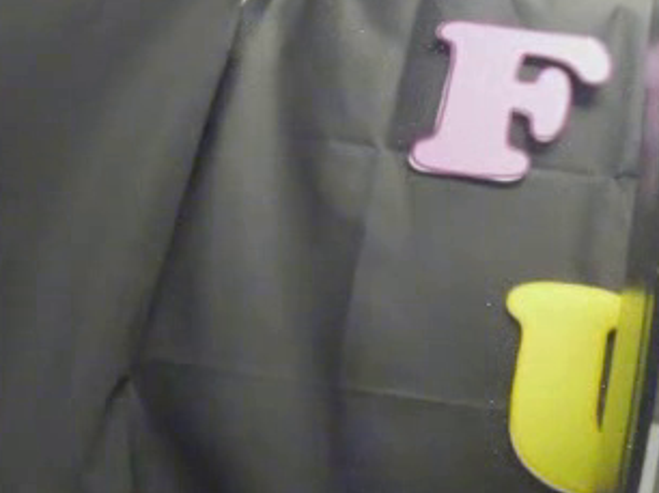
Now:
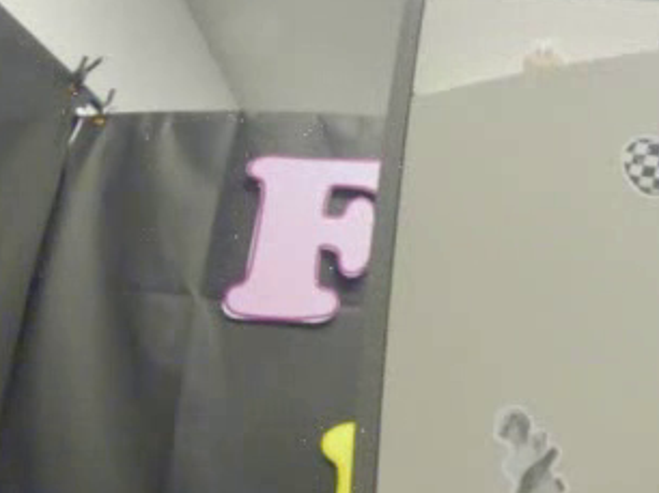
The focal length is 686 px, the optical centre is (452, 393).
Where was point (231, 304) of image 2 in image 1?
[418, 158]
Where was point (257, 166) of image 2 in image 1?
[447, 30]
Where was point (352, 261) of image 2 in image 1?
[543, 126]
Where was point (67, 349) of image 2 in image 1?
[242, 196]
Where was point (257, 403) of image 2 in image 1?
[442, 257]
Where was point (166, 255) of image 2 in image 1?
[351, 107]
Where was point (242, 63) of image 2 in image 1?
out of view
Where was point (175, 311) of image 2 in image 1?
[359, 161]
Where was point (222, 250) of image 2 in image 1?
[410, 106]
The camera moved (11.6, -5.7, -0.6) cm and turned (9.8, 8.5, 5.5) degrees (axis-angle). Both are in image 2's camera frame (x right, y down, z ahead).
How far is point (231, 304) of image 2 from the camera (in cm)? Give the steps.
In image 1: (418, 158)
Lens distortion: too large to triangulate
Estimated depth ≈ 102.8 cm
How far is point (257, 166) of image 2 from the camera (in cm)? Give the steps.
In image 1: (447, 30)
Lens distortion: too large to triangulate
Estimated depth ≈ 111.2 cm
